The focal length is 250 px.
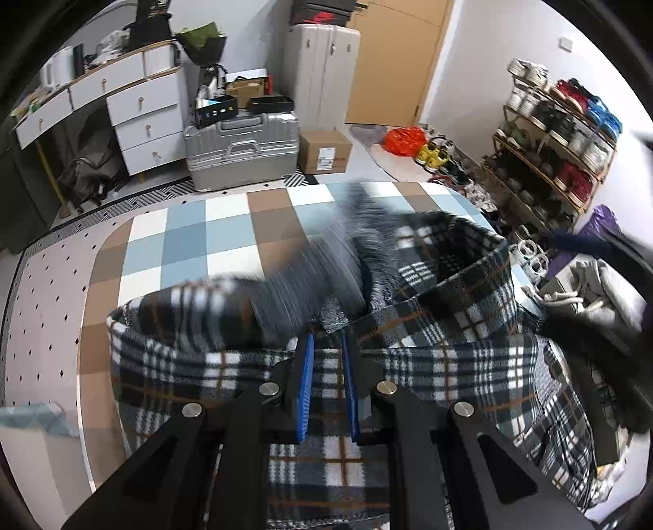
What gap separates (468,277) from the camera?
0.759 ft

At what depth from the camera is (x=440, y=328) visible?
0.739 ft

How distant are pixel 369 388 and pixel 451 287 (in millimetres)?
192

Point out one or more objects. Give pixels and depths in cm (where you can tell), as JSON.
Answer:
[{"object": "red bag", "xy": [404, 141], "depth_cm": 133.6}, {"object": "tall pale cabinet", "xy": [323, 78], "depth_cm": 87.8}, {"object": "tan door", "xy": [392, 61]}, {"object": "shoe rack", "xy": [554, 189]}, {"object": "silver metal suitcase", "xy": [241, 151], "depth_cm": 87.0}, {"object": "brown cardboard box", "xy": [325, 153], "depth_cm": 108.0}]

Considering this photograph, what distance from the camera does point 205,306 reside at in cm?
20.1

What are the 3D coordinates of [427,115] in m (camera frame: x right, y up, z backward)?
(0.853, 1.386, -1.674)

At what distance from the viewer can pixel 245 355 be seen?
0.20 metres

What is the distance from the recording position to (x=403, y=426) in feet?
0.20

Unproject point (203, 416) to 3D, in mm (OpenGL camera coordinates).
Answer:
(-37, -42, -63)

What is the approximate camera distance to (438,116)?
1.59 m

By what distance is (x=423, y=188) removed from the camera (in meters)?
0.43

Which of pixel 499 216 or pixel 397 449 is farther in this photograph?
pixel 499 216

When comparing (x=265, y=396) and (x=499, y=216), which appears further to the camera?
(x=499, y=216)

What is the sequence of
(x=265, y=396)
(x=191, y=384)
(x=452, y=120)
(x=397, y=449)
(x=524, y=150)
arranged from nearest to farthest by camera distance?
(x=397, y=449) → (x=265, y=396) → (x=191, y=384) → (x=524, y=150) → (x=452, y=120)

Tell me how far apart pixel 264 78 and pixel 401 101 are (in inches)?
46.79

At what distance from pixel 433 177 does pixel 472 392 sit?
1343 mm

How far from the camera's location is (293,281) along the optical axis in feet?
0.78

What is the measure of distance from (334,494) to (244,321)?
0.516 ft
